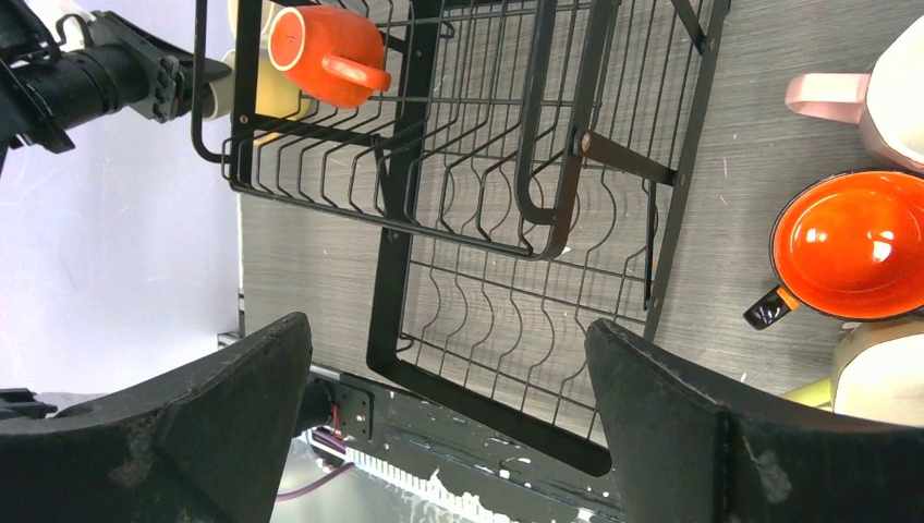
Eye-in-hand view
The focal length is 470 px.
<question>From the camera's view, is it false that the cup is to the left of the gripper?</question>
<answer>Yes</answer>
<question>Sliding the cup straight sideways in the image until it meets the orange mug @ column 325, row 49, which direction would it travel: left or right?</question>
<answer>Left</answer>
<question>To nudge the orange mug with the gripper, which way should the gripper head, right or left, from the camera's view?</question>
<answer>Left</answer>
